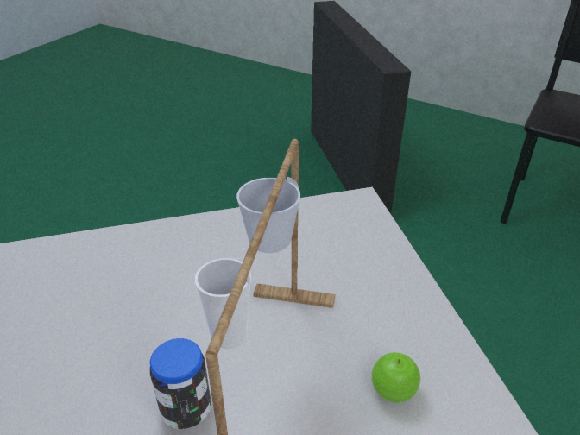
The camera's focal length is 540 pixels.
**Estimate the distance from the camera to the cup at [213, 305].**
26 inches

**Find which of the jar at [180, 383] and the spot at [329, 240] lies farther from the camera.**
The spot at [329, 240]

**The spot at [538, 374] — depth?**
66 inches

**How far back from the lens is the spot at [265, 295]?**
42 inches

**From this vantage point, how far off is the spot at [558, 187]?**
98 inches

